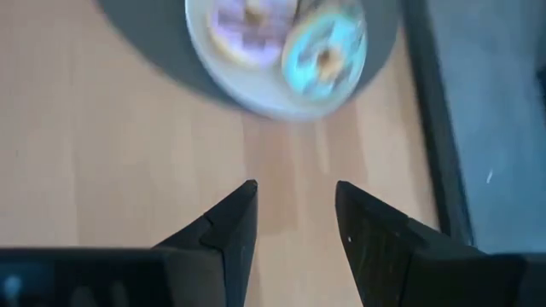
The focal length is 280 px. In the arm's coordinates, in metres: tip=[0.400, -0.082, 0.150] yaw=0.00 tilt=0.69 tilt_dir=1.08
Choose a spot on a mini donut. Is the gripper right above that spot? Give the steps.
Mini donut: at (249, 25)
Where the gripper would land: (223, 211)
Error right in the image: about 0.007 m
Error up in the image: about 0.166 m
Image right, in the arm's axes = (cos(yaw), sin(yaw)) = (cos(0.00), sin(0.00)) = (1.000, 0.000)
Image up, in the arm's axes = (-sin(yaw), cos(yaw)) = (0.000, 1.000)
Move = error right * image right + error up * image up = 0.007 * (1.000, 0.000) + 0.166 * (0.000, 1.000) = (0.007, 0.166) m
Target = tip + move = (0.400, -0.082) + (0.007, 0.166) = (0.407, 0.084) m
Length of the move = sqrt(0.007^2 + 0.166^2) = 0.166 m
Lined up (within 0.02 m)? 0.166 >= 0.02, so no
